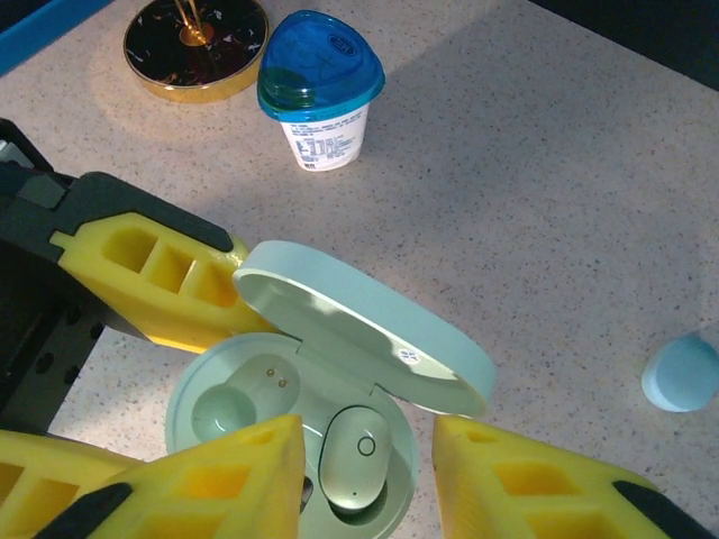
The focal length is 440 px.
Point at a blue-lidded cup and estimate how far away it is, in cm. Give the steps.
Location: (320, 107)
Opposite edges: (293, 153), (342, 22)
Apparent span = sqrt((342 - 293)**2 + (153 - 22)**2) = 140 px
Physical span ~ 11.1 cm
Distance from the camera = focal length * physical span / apparent span = 440 * 11.1 / 140 = 34.9 cm
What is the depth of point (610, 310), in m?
0.363
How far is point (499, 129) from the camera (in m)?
0.436
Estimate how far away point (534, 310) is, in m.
0.364
